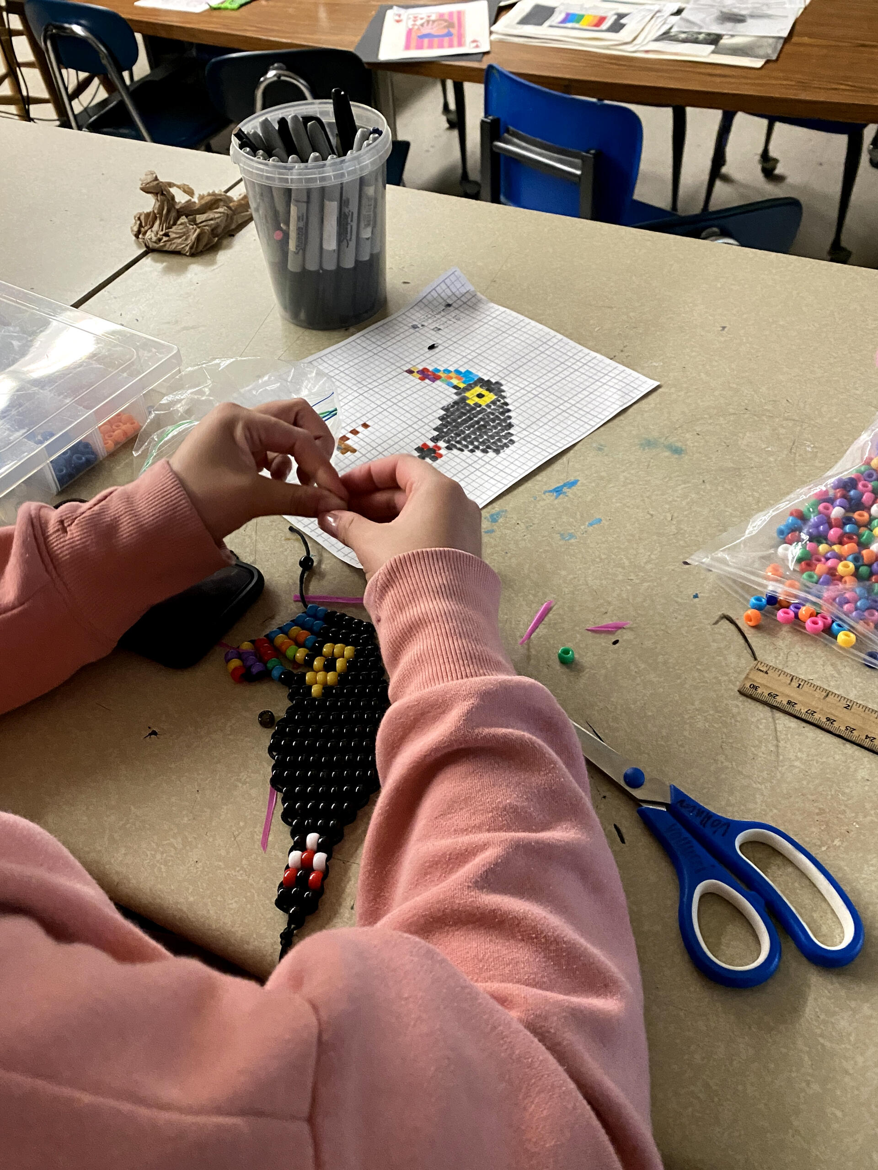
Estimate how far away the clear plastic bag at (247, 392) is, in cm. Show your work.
Edge pixels: (137, 437), (339, 400)
True span parallel to the image plane ~ 20.9 cm
Apparent span = sqrt((339 - 137)**2 + (437 - 400)**2) = 205 px
Focal length ~ 840 px
Depth = focal length * true span / apparent span = 840 * 20.9 / 205 = 85.6 cm
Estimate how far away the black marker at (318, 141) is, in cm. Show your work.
Edge pixels: (312, 120), (327, 159)
True span parallel to the image plane ~ 4.1 cm
Apparent span = sqrt((327 - 312)**2 + (159 - 120)**2) = 42 px
Depth = focal length * true span / apparent span = 840 * 4.1 / 42 = 82.0 cm
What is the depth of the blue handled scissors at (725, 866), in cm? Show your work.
Edge pixels: (573, 723), (858, 953)
True span parallel to the image plane ~ 21.4 cm
Apparent span = sqrt((858 - 573)**2 + (953 - 723)**2) = 366 px
Depth = focal length * true span / apparent span = 840 * 21.4 / 366 = 49.1 cm
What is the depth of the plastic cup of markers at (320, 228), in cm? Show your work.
Edge pixels: (314, 100), (313, 329)
True span parallel to the image plane ~ 23.7 cm
Apparent span = sqrt((314 - 313)**2 + (329 - 100)**2) = 229 px
Depth = focal length * true span / apparent span = 840 * 23.7 / 229 = 86.9 cm
